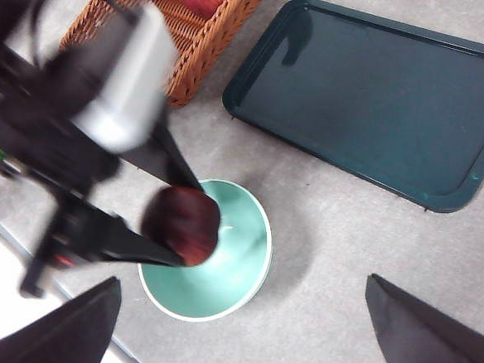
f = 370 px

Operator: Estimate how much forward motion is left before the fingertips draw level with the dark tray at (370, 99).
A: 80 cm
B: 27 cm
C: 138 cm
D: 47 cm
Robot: B: 27 cm
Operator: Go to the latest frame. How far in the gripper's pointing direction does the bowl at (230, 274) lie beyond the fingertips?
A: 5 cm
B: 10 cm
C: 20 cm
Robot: C: 20 cm
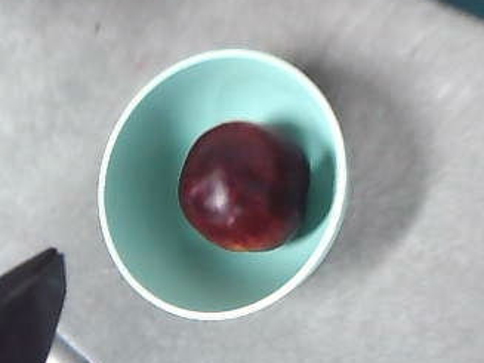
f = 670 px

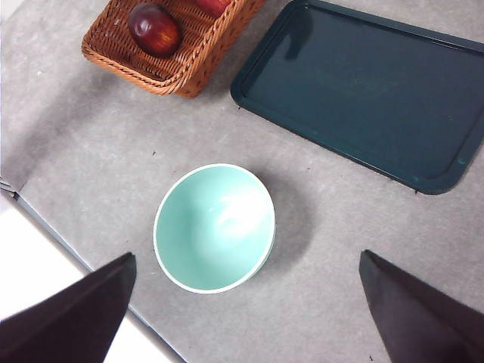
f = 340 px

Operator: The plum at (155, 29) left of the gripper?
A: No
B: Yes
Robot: B: Yes
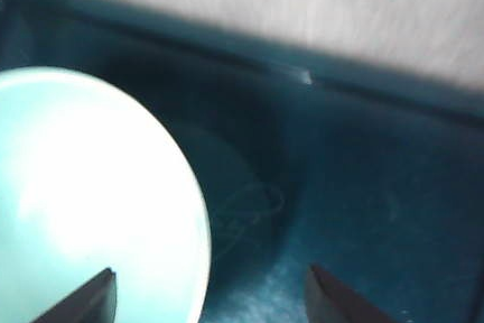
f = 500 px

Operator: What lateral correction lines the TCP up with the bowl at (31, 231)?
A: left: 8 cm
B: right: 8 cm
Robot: A: left: 8 cm
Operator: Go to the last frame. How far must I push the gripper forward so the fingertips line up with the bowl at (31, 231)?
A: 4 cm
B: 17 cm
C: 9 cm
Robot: C: 9 cm
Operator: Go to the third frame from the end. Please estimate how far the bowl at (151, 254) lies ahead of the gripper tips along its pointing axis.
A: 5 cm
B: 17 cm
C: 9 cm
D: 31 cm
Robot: B: 17 cm
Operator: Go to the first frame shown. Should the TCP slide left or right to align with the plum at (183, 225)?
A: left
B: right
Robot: A: left
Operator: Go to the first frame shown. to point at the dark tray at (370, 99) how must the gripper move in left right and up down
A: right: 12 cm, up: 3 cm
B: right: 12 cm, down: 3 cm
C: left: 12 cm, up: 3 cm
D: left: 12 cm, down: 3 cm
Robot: A: right: 12 cm, up: 3 cm
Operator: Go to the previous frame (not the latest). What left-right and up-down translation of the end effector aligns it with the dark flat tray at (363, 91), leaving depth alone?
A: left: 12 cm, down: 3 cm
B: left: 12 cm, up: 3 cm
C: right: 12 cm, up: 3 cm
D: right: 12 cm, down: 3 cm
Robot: C: right: 12 cm, up: 3 cm
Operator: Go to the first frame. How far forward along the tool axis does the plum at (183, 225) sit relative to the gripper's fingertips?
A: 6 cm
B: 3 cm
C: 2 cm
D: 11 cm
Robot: D: 11 cm
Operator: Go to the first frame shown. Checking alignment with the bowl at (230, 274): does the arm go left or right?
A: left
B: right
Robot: A: left
